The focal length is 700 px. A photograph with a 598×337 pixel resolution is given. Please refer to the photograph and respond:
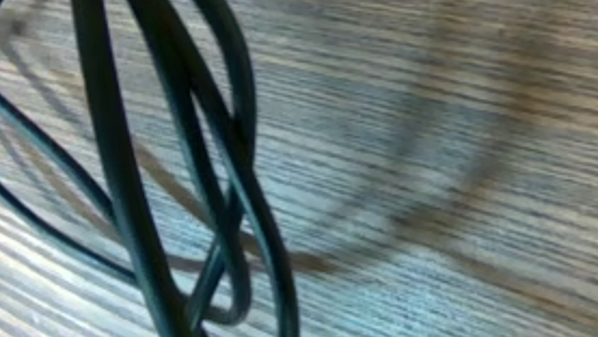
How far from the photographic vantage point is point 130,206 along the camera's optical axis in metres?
0.10

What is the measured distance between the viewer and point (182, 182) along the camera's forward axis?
0.17 m

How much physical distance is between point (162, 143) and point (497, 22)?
3.48 inches

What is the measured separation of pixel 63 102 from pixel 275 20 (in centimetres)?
7.4

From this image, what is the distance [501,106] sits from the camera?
0.12 metres

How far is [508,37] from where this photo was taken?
0.12 metres

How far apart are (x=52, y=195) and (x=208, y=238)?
0.06m

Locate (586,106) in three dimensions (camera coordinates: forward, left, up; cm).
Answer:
(11.2, -4.8, 1.0)

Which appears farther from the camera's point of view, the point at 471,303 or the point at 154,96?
the point at 154,96

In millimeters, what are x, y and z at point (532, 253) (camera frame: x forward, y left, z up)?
(126, -43, -16)

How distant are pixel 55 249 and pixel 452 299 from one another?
125mm

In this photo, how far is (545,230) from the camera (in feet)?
0.40

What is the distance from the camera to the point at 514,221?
0.13 m

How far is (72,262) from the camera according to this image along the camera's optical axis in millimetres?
208

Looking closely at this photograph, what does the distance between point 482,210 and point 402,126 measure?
22 millimetres

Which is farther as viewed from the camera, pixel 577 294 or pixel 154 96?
pixel 154 96

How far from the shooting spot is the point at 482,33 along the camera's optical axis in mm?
119

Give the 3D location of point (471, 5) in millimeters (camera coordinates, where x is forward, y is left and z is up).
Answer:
(118, -30, 28)

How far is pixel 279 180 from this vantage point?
15.5cm
